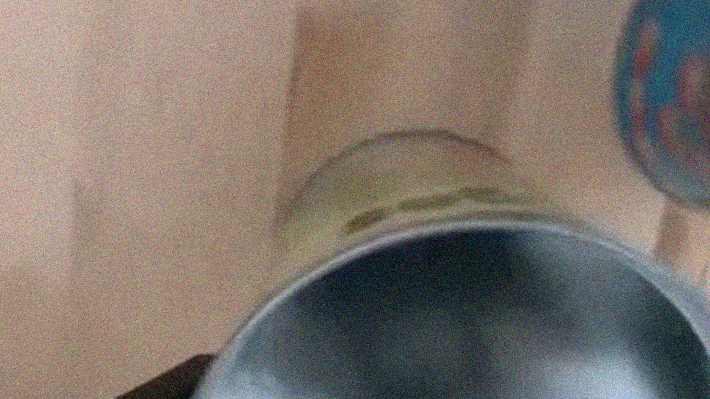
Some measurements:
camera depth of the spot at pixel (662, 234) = 17.0 centimetres
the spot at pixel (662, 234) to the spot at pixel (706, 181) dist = 4.9 centimetres
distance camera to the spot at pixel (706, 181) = 12.4 centimetres
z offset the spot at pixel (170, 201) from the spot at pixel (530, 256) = 8.9 centimetres
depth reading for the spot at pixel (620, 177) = 16.7 centimetres
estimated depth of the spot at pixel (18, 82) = 16.6 centimetres
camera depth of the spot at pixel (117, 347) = 17.7 centimetres
